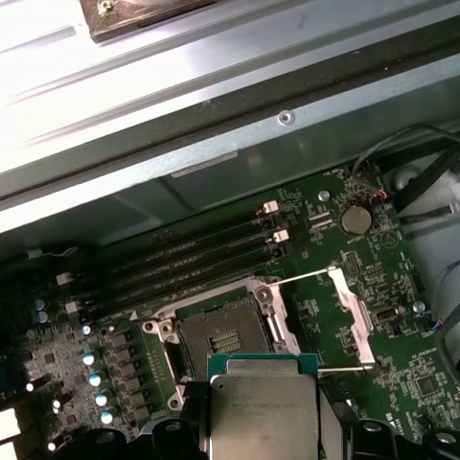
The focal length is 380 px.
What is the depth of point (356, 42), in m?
0.288
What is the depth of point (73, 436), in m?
0.260
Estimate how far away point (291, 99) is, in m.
0.122
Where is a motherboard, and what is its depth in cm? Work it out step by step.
Location: (300, 267)
Opposite edges: (45, 409), (425, 289)
Span in pixels = sqrt((425 - 45)^2 + (409 - 289)^2) = 398 px
Real span: about 27.7 cm
Depth = focal length * real span / span in pixels = 380 * 27.7 / 398 = 26.4 cm
